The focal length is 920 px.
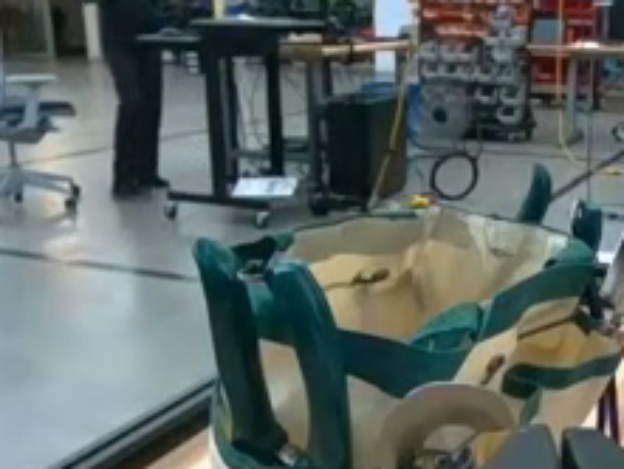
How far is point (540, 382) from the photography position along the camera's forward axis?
0.319 meters

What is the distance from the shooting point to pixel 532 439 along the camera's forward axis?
9.6 cm

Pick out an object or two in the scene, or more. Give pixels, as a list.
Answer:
- person (131,29)

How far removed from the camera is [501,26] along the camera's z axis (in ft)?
14.225

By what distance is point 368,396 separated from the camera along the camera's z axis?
0.315 m

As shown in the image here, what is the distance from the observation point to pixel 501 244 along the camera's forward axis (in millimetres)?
388

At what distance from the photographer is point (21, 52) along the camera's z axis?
18.003 feet

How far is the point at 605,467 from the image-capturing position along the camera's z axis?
0.086m

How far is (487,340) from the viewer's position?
31.8cm
